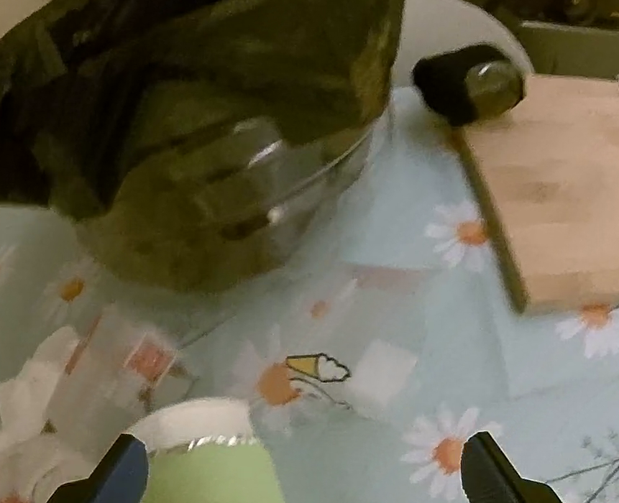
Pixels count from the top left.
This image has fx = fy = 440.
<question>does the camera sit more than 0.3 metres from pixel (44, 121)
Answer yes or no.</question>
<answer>No</answer>
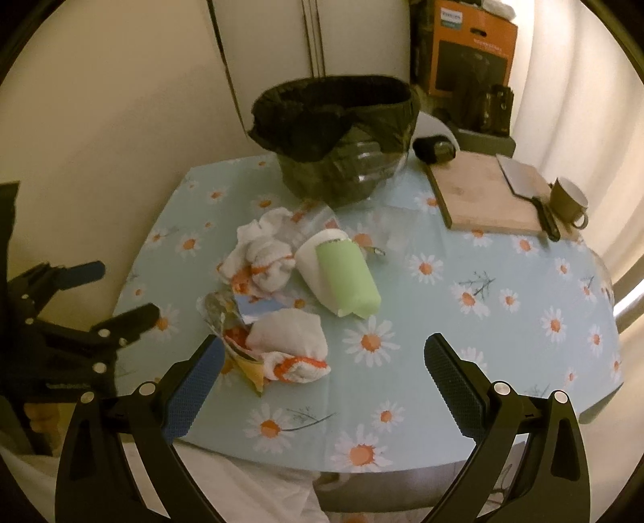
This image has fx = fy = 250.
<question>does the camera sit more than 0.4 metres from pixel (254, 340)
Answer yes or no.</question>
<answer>No</answer>
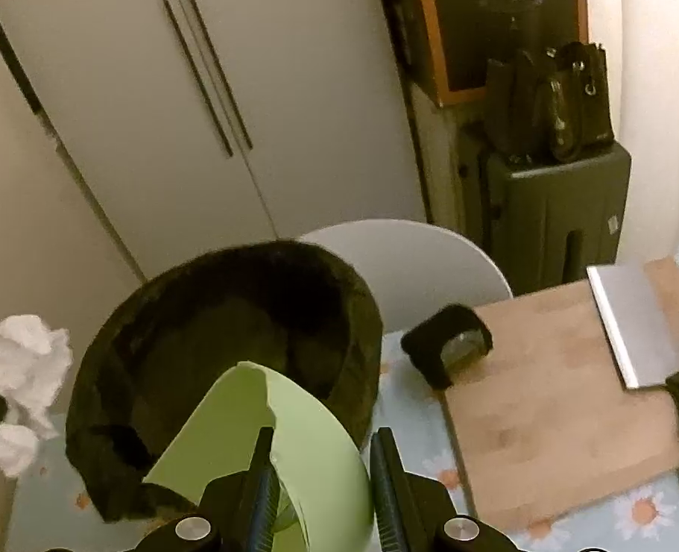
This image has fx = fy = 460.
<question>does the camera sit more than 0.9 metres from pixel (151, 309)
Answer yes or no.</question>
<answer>No</answer>
